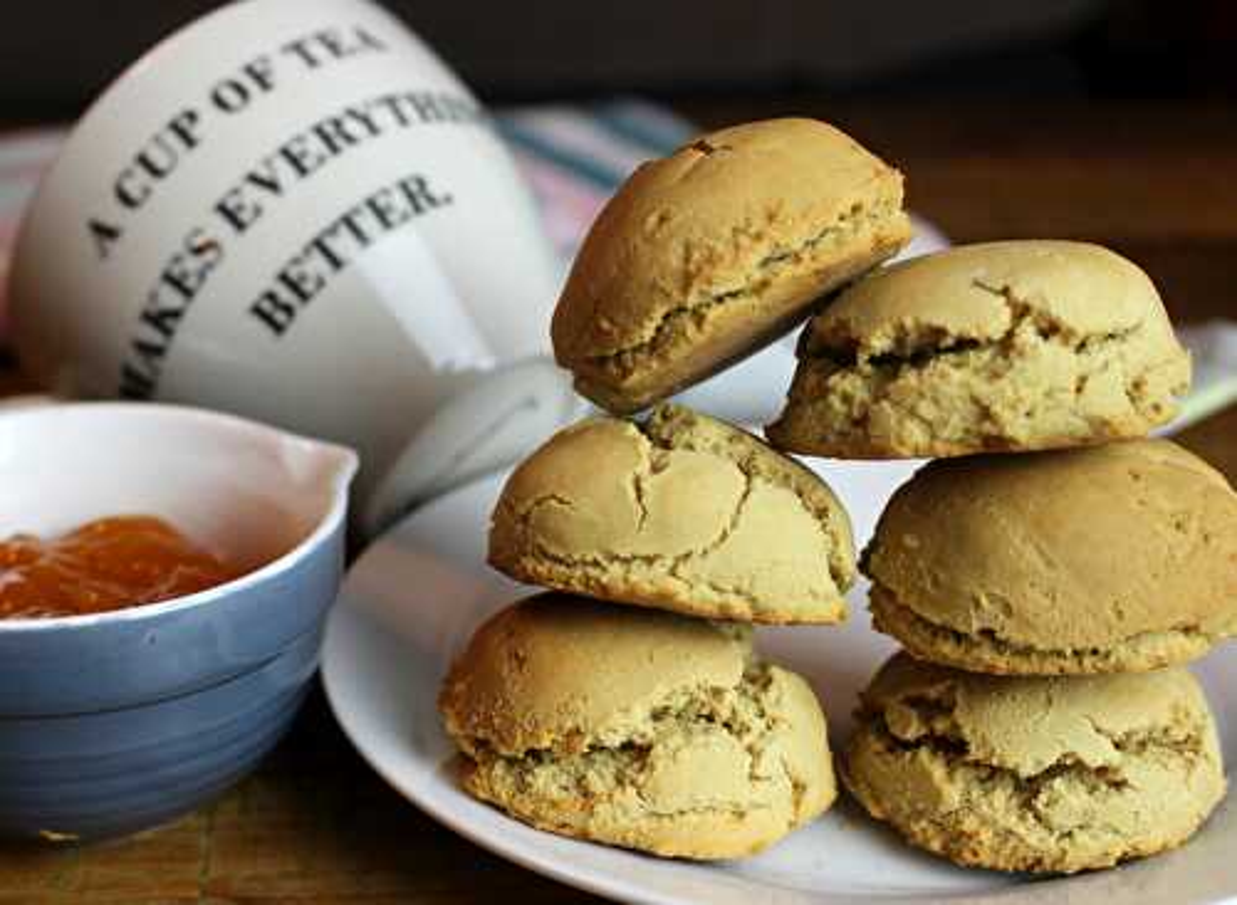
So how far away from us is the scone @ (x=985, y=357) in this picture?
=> 44.5 centimeters
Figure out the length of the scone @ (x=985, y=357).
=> 6.0 centimeters
